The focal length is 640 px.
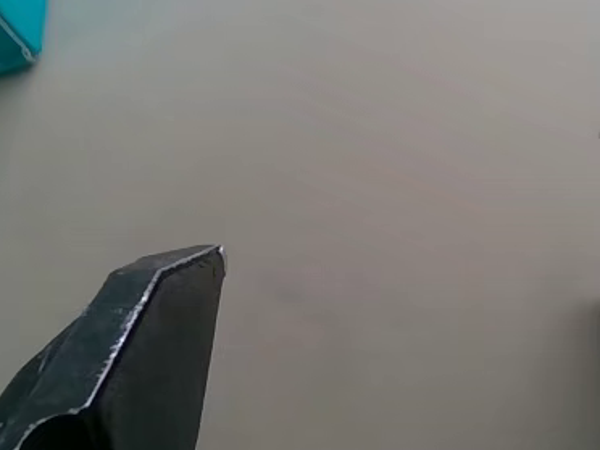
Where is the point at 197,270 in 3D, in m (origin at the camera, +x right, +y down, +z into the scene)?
(-0.014, 0.006, 0.089)

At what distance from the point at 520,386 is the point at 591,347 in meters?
0.013

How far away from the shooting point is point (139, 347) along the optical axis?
2.68 inches

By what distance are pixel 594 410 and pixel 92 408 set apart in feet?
0.236

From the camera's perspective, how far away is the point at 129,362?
0.215 feet

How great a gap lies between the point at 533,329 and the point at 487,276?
0.038 ft

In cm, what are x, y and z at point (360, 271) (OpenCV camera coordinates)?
(1.0, 0.8, 10.9)

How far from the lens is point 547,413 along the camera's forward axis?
0.093 meters

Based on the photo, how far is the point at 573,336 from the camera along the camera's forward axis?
0.319ft

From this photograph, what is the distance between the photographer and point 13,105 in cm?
15.9

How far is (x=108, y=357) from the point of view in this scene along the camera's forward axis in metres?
0.064

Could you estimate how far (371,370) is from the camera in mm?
100

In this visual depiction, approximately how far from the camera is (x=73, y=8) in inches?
6.72

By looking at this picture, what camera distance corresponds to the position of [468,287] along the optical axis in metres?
0.104

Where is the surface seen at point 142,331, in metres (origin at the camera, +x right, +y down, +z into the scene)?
(-0.016, 0.011, 0.069)
